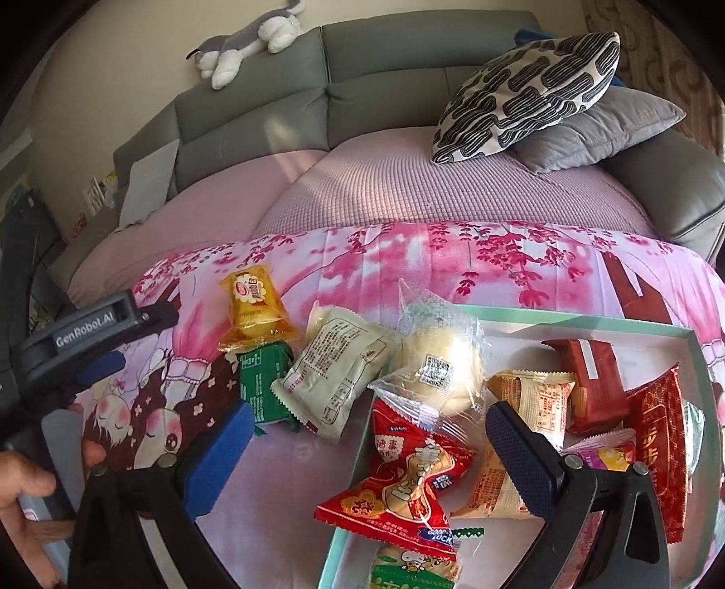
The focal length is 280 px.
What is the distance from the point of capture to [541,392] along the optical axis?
12.9 cm

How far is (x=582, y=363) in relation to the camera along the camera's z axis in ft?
0.480

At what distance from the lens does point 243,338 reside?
0.237 meters

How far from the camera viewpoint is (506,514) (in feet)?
0.341

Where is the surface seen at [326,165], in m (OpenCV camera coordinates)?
(-0.089, -0.334, 0.532)

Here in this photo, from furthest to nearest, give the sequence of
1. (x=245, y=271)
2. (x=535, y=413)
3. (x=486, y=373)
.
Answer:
(x=245, y=271), (x=486, y=373), (x=535, y=413)

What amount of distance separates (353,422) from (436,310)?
0.097m

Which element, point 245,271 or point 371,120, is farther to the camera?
point 371,120

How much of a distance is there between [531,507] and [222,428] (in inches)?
4.11

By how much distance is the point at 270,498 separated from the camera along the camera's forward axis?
0.161 m

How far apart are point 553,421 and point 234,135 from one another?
45.41 inches

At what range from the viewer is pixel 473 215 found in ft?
1.090

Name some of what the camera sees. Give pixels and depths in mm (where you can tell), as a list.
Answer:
- clear-wrapped bun (442, 363)
- box (589, 320): 165 mm
- red pack (408, 476): 118 mm
- tabletop (281, 458): 180 mm

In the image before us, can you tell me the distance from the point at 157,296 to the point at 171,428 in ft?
0.796

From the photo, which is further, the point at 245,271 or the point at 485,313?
the point at 245,271

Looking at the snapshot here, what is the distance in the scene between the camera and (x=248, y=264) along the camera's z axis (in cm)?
34.6

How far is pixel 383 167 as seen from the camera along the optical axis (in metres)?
0.437

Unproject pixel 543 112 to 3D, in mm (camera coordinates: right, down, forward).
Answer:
(262, -311, 266)
